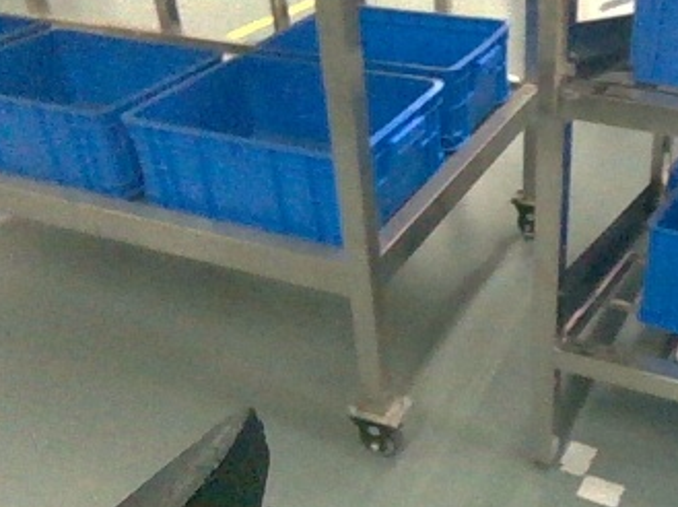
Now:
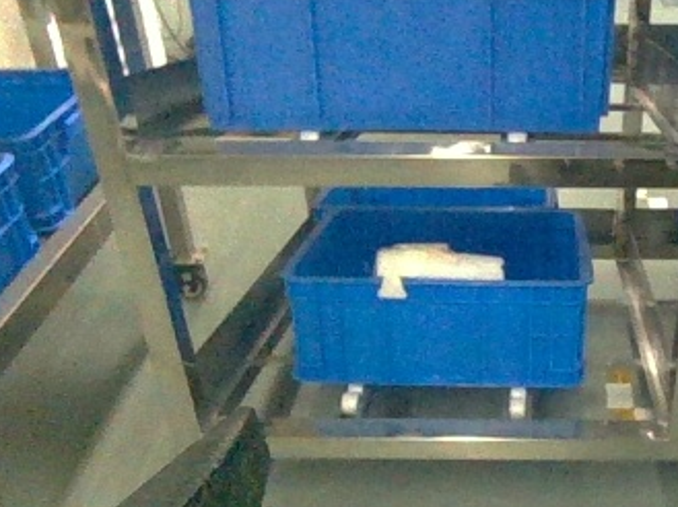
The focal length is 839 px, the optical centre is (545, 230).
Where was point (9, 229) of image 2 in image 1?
[428, 143]
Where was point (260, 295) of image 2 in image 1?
[606, 243]
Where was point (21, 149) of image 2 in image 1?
[448, 78]
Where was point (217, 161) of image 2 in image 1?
[637, 108]
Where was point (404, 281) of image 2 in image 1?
out of view
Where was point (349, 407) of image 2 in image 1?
out of view
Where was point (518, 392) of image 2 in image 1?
out of view
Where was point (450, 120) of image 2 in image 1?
out of view
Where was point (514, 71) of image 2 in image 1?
out of view
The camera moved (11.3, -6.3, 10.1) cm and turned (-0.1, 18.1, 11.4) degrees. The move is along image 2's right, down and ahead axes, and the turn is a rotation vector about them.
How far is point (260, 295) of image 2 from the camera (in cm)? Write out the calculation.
In image 1: (606, 243)
Lens distortion: small
Without the rotation = (606, 243) rotated by (0.1, -18.1, -11.4) degrees = (340, 256)
Parallax in x = 340 - 260 = 80 px
Pixels from centre = 340 - 545 = -205 px
Depth = (focal length · move right - pixels from centre · move ahead) / parallax = (839 · 11.3 - (-205) · 10.1) / 80 = (9480.7 - (-2070.5)) / 80 = 11551.2 / 80 = 144.4 cm
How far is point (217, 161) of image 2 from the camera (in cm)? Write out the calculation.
In image 1: (637, 108)
Lens distortion: small
Without the rotation = (637, 108) rotated by (0.1, -18.1, -11.4) degrees = (344, 115)
Parallax in x = 344 - 217 = 127 px
Pixels from centre = 344 - 545 = -201 px
Depth = (focal length · move right - pixels from centre · move ahead) / parallax = (839 · 11.3 - (-201) · 10.1) / 127 = (9480.7 - (-2030.1)) / 127 = 11510.8 / 127 = 90.6 cm
